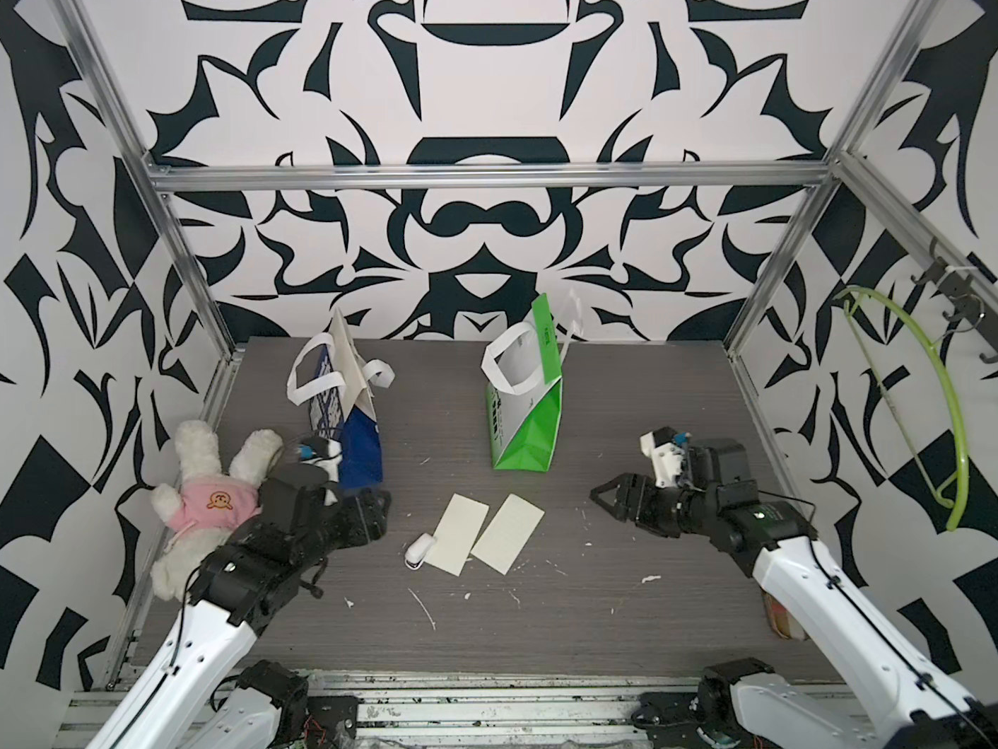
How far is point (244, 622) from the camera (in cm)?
49.0
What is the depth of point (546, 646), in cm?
82.9
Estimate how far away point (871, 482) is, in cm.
86.8
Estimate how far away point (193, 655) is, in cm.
46.5
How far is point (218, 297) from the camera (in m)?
1.156
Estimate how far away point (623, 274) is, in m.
1.139
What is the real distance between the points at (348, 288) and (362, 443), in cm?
39.6
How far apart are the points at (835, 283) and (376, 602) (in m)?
0.966
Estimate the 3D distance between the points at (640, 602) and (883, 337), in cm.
57.1
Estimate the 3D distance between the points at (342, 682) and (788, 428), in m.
0.964
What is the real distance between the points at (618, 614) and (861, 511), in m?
0.448
